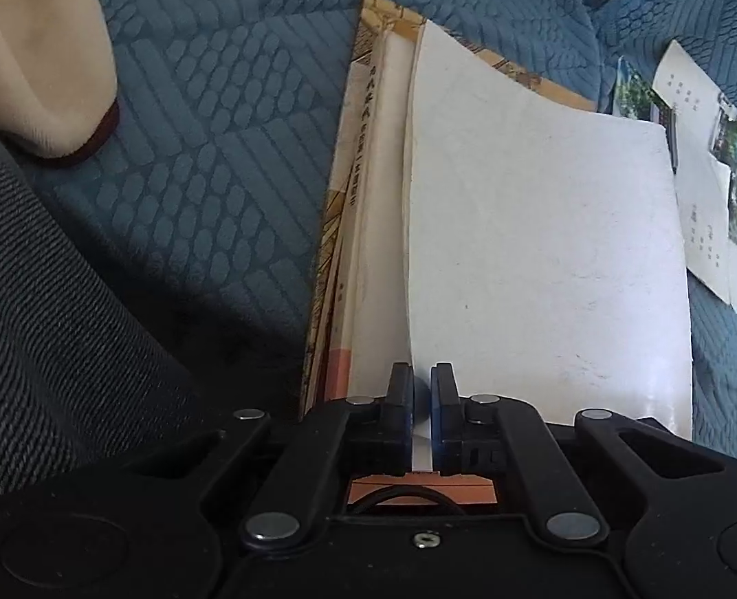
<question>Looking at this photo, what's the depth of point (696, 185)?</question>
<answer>425 millimetres</answer>
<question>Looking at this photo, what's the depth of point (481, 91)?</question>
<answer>243 millimetres</answer>
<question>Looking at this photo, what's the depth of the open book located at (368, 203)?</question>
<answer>206 millimetres</answer>
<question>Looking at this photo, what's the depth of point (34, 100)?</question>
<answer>150 millimetres</answer>
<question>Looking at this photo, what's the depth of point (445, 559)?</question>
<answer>58 millimetres</answer>
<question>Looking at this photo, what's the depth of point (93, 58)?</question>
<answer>173 millimetres</answer>
